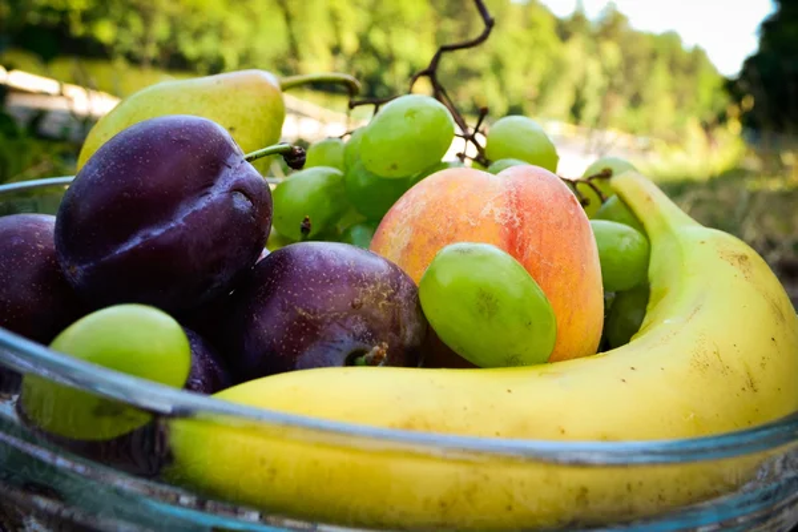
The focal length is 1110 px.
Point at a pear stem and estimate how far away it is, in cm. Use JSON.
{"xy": [322, 79], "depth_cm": 39.0}
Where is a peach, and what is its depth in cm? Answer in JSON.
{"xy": [512, 229], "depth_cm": 27.5}
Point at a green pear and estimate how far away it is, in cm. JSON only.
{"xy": [216, 104], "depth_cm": 34.9}
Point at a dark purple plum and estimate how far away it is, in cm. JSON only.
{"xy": [162, 217], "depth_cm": 23.8}
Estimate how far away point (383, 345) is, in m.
0.245
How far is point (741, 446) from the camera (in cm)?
20.2
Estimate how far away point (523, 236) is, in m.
0.275
